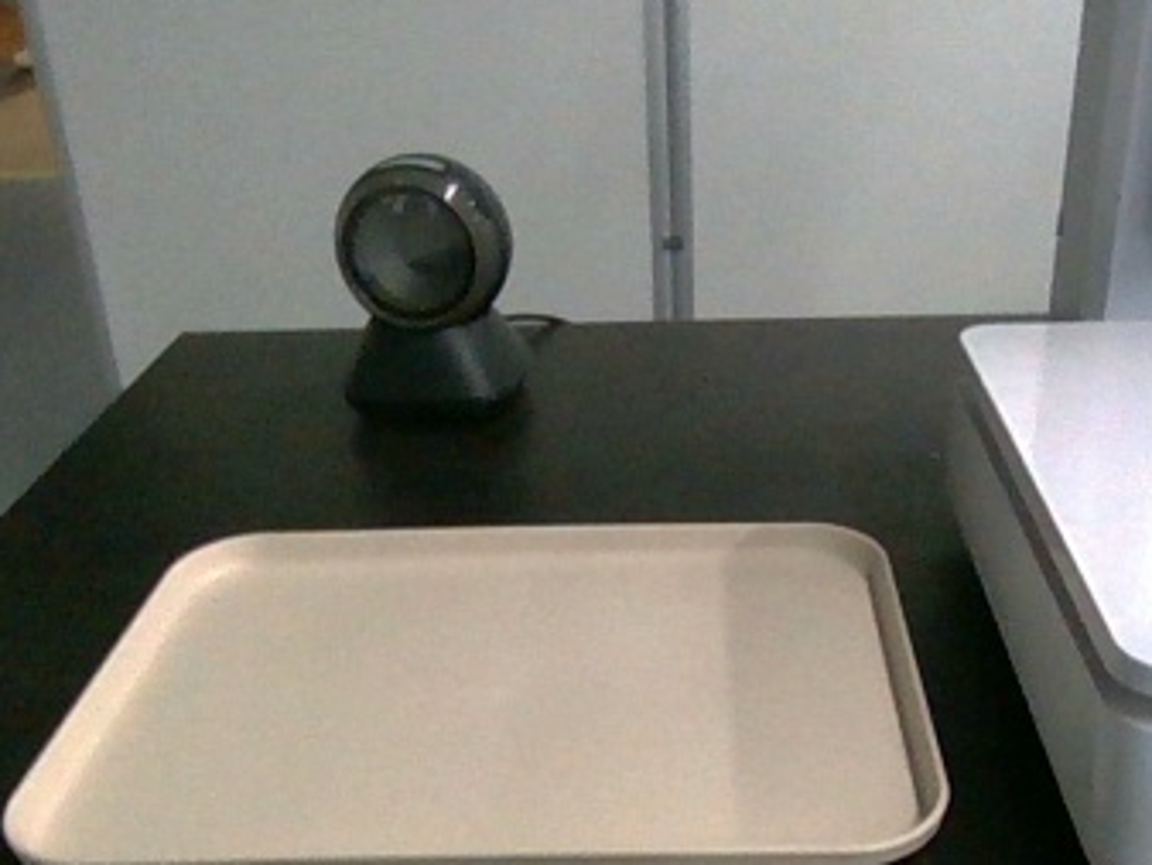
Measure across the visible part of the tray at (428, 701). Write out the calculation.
Actual size ≈ 30.5 cm
Edges: (74, 708), (922, 693)
Size in pixels = sqrt((922 - 74)^2 + (708 - 693)^2) = 848 px
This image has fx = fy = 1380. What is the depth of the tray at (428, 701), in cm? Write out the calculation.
Depth = focal length * actual size / size in pixels = 1380 * 30.5 / 848 = 49.6 cm
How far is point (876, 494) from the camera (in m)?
0.656
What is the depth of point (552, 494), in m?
0.667
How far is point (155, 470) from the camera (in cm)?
70.5
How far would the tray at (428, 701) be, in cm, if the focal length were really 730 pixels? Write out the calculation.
Depth = focal length * actual size / size in pixels = 730 * 30.5 / 848 = 26.3 cm
